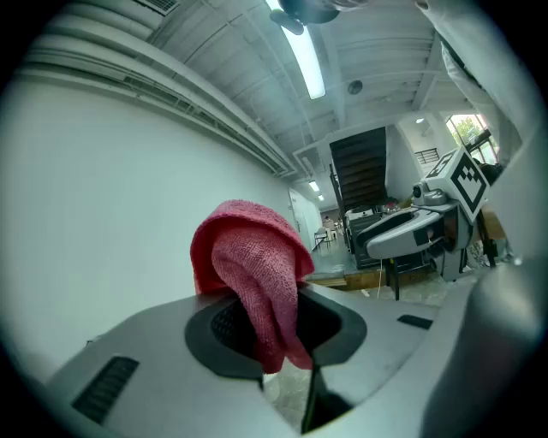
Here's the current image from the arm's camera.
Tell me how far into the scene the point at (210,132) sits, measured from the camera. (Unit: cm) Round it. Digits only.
146
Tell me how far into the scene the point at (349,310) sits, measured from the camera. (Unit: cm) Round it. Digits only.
5
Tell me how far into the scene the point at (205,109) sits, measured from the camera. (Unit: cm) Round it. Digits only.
103
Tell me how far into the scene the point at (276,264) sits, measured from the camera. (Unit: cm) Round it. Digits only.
7
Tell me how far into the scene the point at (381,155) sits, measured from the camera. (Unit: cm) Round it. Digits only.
217
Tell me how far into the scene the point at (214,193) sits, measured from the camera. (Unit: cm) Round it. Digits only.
138
